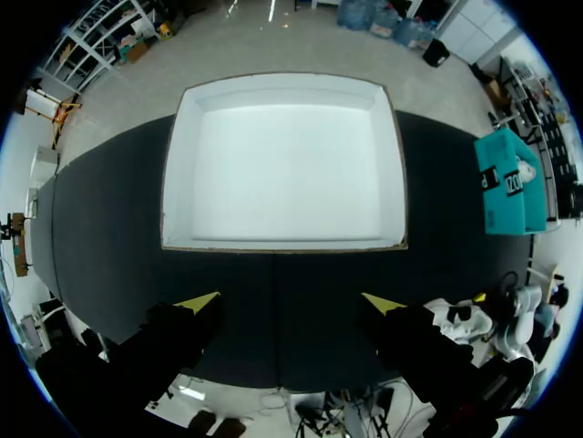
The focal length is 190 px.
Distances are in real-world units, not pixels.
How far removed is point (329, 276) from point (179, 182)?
0.33 metres

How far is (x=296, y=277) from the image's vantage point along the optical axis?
35.1 cm

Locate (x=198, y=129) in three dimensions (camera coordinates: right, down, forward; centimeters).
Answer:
(-20.1, -20.3, 34.2)

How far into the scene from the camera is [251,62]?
1.352 feet

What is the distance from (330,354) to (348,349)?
0.138 feet

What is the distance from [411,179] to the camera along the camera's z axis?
35.1 cm

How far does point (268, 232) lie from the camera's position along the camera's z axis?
35.1cm

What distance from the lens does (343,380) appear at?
350 mm

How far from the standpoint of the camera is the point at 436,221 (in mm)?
350

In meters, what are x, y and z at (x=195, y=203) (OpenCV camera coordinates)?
(-0.194, -0.040, 0.351)

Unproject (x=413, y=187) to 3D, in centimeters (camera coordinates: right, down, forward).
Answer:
(26.1, -7.8, 35.0)

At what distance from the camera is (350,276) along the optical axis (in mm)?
350

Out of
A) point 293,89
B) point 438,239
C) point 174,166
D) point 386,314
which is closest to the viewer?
point 386,314

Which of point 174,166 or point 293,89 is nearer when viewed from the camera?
point 174,166

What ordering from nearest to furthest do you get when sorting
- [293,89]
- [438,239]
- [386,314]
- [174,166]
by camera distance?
[386,314]
[174,166]
[293,89]
[438,239]

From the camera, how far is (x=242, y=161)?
0.35 metres

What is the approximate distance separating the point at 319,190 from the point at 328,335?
0.30m

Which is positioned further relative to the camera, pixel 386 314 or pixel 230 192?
pixel 230 192

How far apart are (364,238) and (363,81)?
0.30 m

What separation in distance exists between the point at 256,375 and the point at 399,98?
2.617ft

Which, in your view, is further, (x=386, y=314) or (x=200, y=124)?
(x=200, y=124)

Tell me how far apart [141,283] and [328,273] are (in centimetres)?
44.5

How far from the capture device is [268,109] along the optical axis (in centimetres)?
35.3
